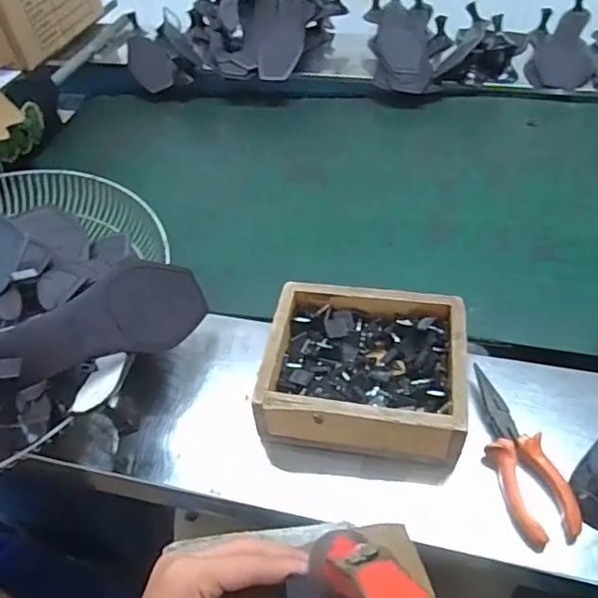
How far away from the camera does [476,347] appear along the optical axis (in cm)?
58.6

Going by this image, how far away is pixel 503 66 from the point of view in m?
0.926

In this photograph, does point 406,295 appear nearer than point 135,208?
Yes

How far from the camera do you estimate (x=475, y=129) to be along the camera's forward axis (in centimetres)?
90.1

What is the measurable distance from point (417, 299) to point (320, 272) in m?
0.205

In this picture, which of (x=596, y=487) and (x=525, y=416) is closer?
(x=596, y=487)

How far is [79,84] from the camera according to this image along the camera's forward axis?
1.136 m

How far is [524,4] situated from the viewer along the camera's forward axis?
164.8 centimetres

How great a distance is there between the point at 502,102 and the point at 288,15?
0.428 m

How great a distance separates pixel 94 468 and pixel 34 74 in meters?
0.893

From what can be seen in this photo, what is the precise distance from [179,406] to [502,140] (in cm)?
66.7

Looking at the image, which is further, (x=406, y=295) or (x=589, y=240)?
(x=589, y=240)

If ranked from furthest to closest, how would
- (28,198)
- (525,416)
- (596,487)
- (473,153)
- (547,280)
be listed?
(473,153) > (28,198) > (547,280) > (525,416) > (596,487)

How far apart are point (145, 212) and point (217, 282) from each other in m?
0.127

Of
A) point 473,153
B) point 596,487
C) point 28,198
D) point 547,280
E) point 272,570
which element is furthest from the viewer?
point 473,153

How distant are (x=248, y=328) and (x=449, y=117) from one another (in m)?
0.574

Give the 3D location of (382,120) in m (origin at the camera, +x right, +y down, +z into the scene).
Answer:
(0.150, -0.320, 0.950)

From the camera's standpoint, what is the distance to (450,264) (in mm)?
677

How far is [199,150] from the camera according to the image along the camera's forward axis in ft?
3.045

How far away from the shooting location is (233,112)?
3.327 ft

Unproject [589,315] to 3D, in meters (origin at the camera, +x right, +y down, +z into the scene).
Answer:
(0.321, 0.019, 0.593)

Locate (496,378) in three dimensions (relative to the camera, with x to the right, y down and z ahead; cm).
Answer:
(19.4, 7.7, 52.9)

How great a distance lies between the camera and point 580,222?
2.246 ft
